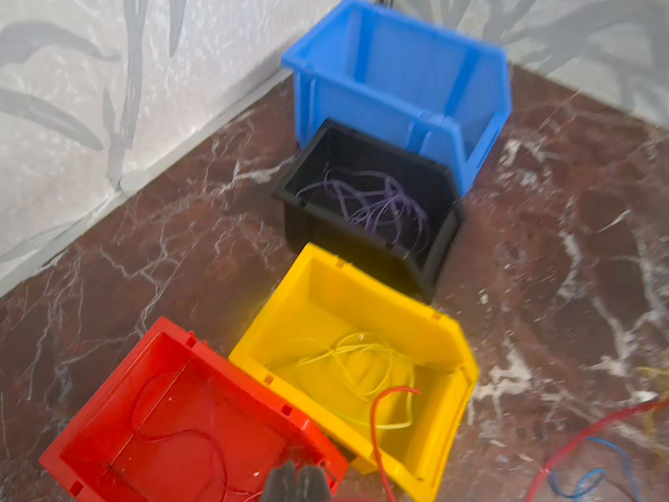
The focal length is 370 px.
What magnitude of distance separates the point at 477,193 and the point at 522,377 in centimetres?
21.8

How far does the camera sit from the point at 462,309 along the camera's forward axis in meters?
0.402

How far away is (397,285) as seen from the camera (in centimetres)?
37.4

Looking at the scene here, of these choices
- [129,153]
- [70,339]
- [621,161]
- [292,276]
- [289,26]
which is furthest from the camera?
[289,26]

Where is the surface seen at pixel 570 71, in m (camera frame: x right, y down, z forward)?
(0.389, -0.278, 0.683)

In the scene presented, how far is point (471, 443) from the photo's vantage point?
331mm

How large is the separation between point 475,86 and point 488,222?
0.156m

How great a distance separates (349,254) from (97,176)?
12.69 inches

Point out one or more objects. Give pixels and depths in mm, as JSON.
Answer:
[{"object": "yellow bin", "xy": [341, 310], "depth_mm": 367}]

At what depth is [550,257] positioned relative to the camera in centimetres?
44.9

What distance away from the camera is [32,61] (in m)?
0.326

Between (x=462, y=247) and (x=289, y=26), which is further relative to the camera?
(x=289, y=26)

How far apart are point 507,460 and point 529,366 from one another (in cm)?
8.9

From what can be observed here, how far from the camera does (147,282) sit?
0.379 m

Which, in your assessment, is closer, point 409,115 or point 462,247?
point 409,115

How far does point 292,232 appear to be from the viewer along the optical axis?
397mm

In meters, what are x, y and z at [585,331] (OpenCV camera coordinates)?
(0.253, 0.078, 0.403)

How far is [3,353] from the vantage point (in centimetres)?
32.3
